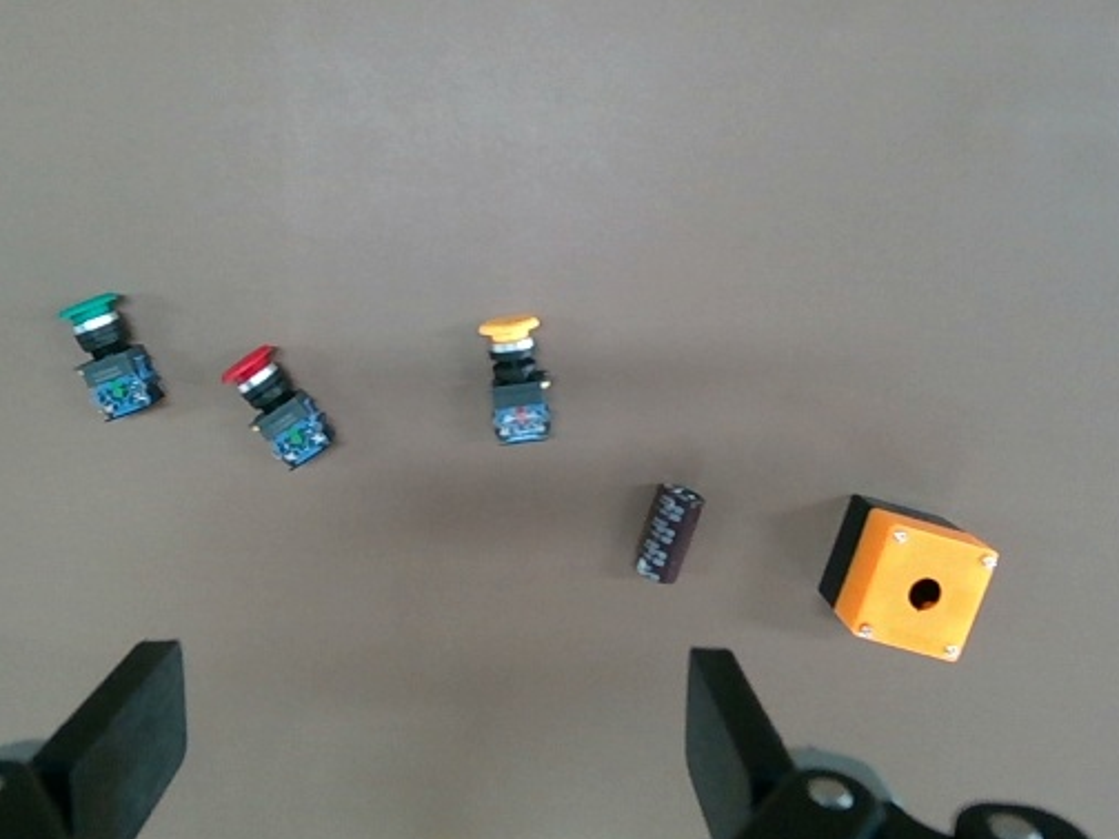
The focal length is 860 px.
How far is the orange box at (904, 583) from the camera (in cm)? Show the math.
Actual span ≈ 8.7 cm
Opposite edges: (884, 642), (929, 515)
Span in the image = √((929 - 884)² + (642 - 515)²) = 135 px
Depth = focal length × actual span / span in the image = 860 × 8.7 / 135 = 55.4 cm
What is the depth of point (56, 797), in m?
0.11
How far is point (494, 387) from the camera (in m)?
0.56
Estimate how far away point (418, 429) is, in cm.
58.7
